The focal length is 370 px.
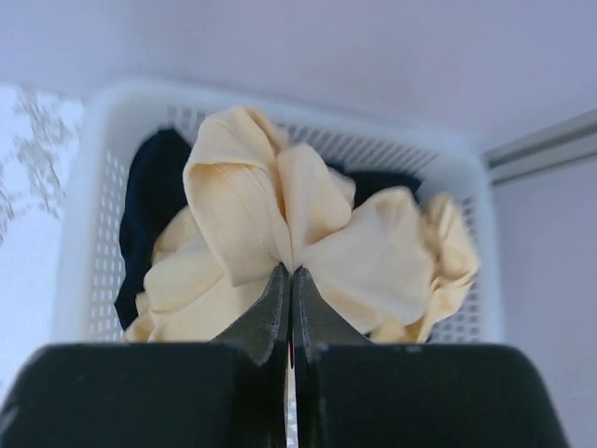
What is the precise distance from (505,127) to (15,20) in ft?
1.183

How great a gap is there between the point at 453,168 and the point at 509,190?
0.057m

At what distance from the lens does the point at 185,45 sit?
23.3cm

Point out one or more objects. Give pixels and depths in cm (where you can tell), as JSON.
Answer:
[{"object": "navy t-shirt", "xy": [149, 215], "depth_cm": 26.4}, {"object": "white basket", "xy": [291, 113], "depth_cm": 29.0}, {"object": "pale yellow t-shirt", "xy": [317, 233]}]

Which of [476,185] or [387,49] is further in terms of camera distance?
[476,185]

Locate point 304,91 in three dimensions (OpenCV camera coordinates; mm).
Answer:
(6, -101, 277)

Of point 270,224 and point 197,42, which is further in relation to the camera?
point 197,42

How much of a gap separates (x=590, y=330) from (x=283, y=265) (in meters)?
0.266

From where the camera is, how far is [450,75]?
23.8 cm

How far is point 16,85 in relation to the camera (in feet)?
1.015

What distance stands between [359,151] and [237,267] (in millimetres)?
225

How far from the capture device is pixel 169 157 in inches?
10.94

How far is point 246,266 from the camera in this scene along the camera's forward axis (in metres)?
0.150

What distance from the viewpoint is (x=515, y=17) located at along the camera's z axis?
0.182 meters

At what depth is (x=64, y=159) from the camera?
317 millimetres

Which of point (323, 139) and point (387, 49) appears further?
point (323, 139)

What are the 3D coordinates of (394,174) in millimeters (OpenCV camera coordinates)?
(98, -51, 365)

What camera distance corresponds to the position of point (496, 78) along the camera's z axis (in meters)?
0.236
